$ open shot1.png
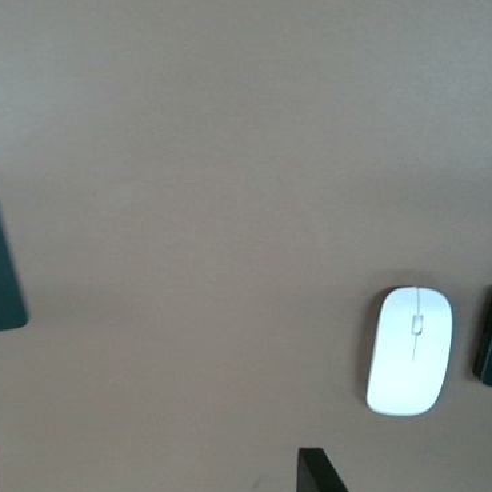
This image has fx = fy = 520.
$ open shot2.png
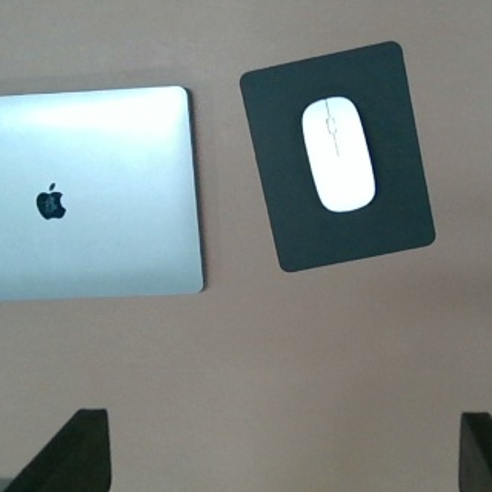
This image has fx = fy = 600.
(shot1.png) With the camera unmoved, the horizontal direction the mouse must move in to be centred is left.
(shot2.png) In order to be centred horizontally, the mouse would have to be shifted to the left.
